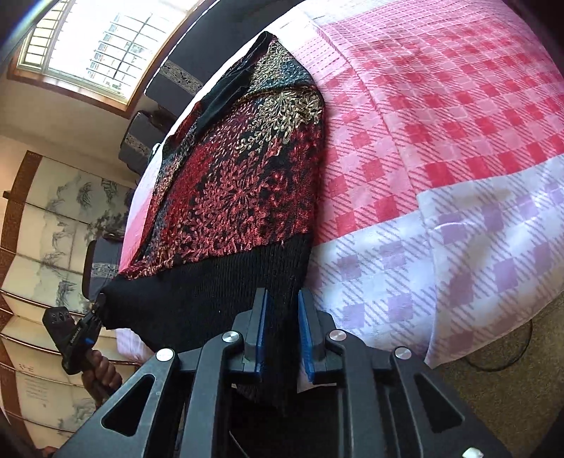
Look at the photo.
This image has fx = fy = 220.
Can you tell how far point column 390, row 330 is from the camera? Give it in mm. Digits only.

88

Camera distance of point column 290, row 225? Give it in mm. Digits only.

139

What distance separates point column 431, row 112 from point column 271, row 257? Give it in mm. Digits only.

137

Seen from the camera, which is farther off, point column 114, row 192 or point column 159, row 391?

point column 114, row 192

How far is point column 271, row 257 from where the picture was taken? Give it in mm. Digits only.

144

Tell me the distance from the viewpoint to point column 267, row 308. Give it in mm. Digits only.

101

